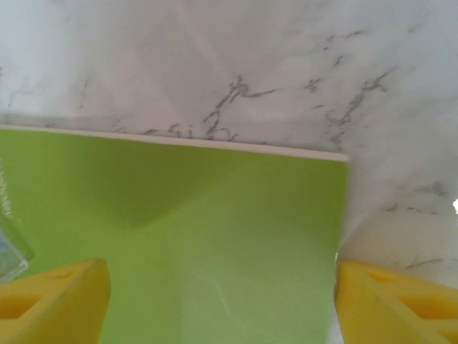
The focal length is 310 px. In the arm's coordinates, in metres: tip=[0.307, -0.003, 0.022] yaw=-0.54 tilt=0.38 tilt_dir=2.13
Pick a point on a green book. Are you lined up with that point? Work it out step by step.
Green book: at (203, 215)
Where the gripper would land: (231, 256)
Gap right in the picture ≈ -0.008 m
Gap up in the picture ≈ 0.014 m
Picture right, in the arm's axes = (cos(yaw), sin(yaw)) = (cos(-0.54), sin(-0.54)) = (0.858, -0.514)
Picture up, in the arm's axes = (-sin(yaw), cos(yaw)) = (0.514, 0.858)
Move = gap right × picture right + gap up × picture up = -0.008 × (0.858, -0.514) + 0.014 × (0.514, 0.858) = (0.000, 0.016) m
New position = tip + move = (0.307, -0.003) + (0.000, 0.016) = (0.307, 0.013) m
Length of the move = √(0.000² + 0.016²) = 0.016 m
Lined up (within 0.02 m)? 0.016 < 0.02, so yes
